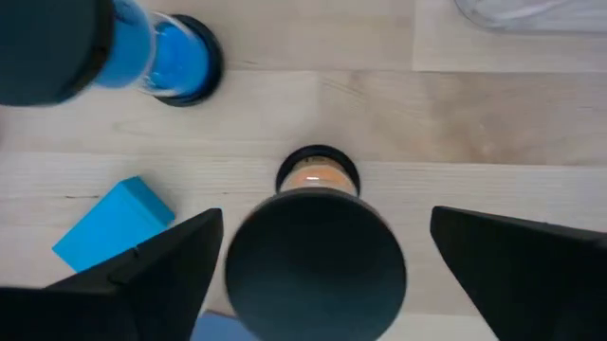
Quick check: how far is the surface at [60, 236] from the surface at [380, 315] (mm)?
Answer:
205 millimeters
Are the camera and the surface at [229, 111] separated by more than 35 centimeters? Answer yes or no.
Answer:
no
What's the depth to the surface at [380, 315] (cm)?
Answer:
7.6 centimeters
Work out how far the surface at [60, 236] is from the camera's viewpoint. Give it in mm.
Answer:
190 millimeters
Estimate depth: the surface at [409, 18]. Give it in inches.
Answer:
6.0 inches
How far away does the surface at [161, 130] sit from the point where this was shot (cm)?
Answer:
17.3 centimeters
